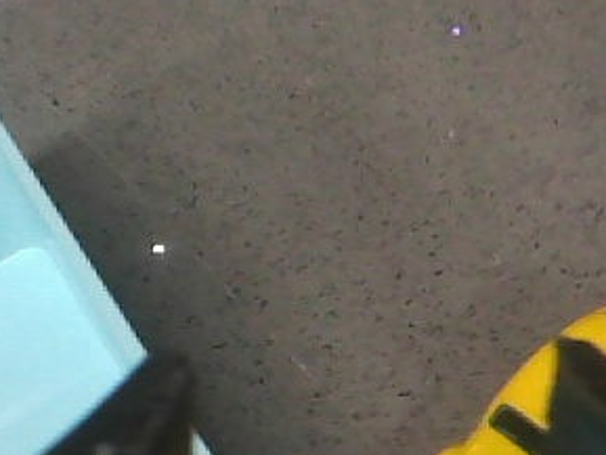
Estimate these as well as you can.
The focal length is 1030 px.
[INFO] distant one of the surface at column 206, row 219, the surface at column 51, row 78: The surface at column 51, row 78.
[INFO] 3D dist the surface at column 300, row 185 to the surface at column 472, row 334: 10.1 cm.
[INFO] the surface at column 472, row 334 z distance from camera: 35.1 cm.
[INFO] the surface at column 87, row 84 camera depth: 48.5 cm.
[INFO] depth at the surface at column 143, row 395: 9.9 cm.
